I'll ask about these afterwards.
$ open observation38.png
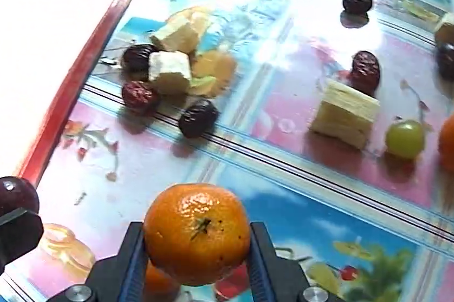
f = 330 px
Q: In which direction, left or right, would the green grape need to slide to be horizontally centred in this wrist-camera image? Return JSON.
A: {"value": "left"}
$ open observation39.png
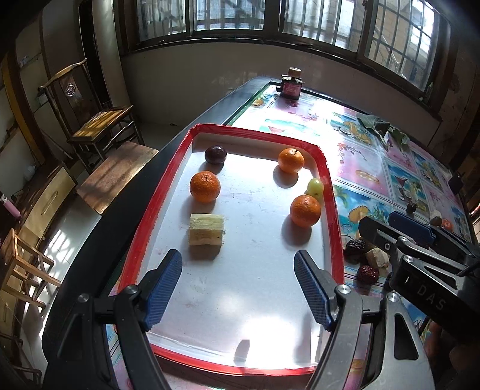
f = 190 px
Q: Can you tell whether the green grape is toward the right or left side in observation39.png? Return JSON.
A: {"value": "right"}
